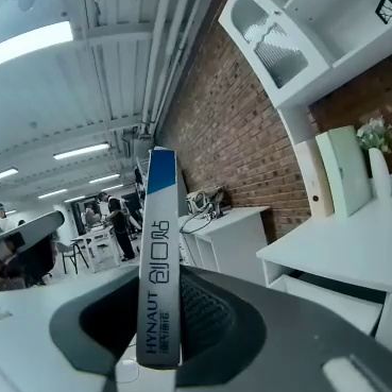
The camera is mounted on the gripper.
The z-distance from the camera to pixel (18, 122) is 4.8 feet.
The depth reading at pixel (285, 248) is 1.7 feet.
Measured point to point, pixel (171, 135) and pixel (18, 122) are 8.8 feet apart.
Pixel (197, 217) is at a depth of 5.2 feet.
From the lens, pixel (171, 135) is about 9.0 feet away.
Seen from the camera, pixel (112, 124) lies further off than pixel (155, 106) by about 1.4 feet.
